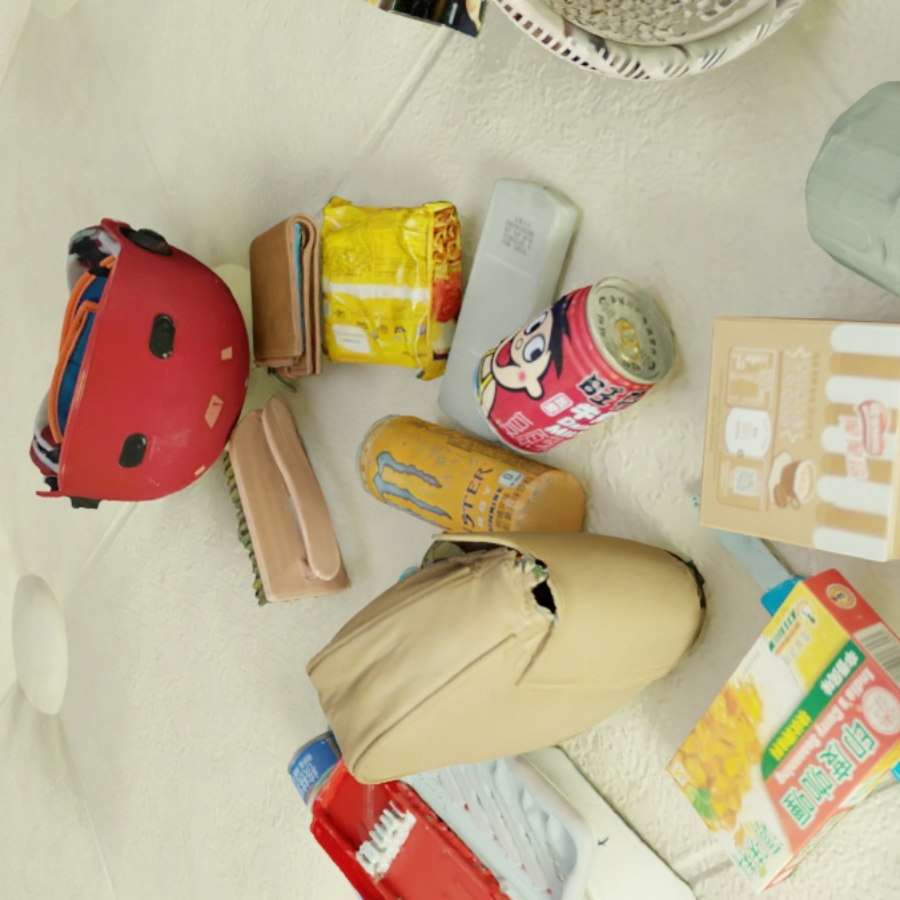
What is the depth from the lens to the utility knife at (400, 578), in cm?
84.2
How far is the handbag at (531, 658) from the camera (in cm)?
60.3
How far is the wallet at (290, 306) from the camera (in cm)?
85.0
